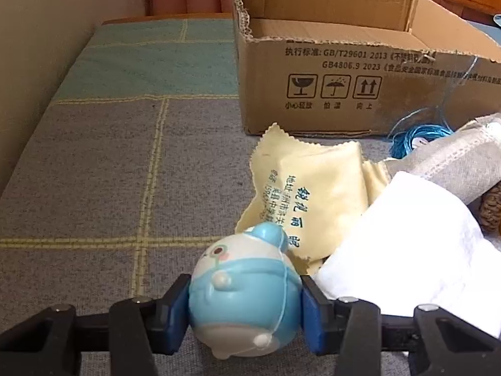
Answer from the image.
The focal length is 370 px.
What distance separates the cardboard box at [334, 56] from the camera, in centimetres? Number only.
22.3
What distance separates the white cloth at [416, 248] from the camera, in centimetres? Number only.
18.0
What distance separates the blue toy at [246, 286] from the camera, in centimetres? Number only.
11.8
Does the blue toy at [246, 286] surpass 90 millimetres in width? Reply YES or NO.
NO
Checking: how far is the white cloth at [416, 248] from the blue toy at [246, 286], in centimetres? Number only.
11.0
